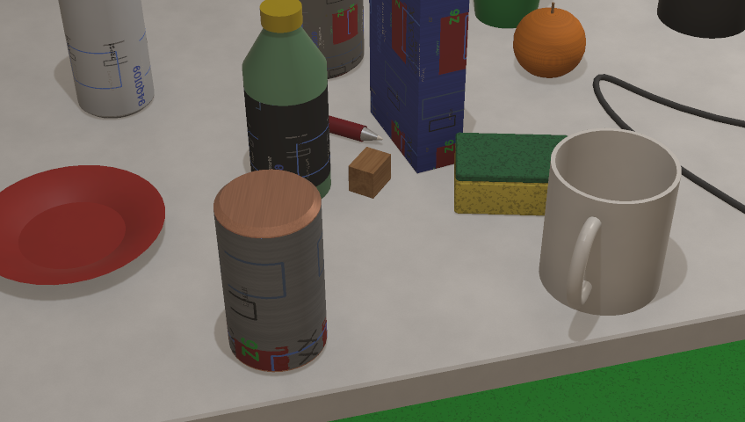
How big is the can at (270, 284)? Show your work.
Real span ≈ 13.2 cm
Edges: (266, 169), (274, 371)
Span in the image = √((274 - 266)² + (371 - 169)²) = 202 px
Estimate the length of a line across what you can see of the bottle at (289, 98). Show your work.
Real span ≈ 6.1 cm
Edges: (245, 101), (327, 97)
Span in the image = √((327 - 245)² + (101 - 97)²) = 82 px
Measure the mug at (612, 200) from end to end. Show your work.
Real span ≈ 12.9 cm
Edges: (599, 315), (620, 130)
Span in the image = √((620 - 599)² + (315 - 130)²) = 186 px
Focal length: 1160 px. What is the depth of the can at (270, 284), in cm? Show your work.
Depth = focal length · real span / span in the image = 1160 · 13.2 / 202 = 75.8 cm
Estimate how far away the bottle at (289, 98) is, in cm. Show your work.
Depth = focal length · real span / span in the image = 1160 · 6.1 / 82 = 86.3 cm
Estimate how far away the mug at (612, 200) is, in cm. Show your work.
Depth = focal length · real span / span in the image = 1160 · 12.9 / 186 = 80.5 cm
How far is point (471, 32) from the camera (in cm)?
111.0
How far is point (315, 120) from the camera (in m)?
0.86
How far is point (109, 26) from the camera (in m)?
0.94
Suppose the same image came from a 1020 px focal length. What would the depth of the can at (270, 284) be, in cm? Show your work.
Depth = focal length · real span / span in the image = 1020 · 13.2 / 202 = 66.7 cm
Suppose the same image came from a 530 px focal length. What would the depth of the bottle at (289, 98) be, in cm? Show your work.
Depth = focal length · real span / span in the image = 530 · 6.1 / 82 = 39.4 cm
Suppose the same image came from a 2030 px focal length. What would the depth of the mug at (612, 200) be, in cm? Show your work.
Depth = focal length · real span / span in the image = 2030 · 12.9 / 186 = 140.8 cm
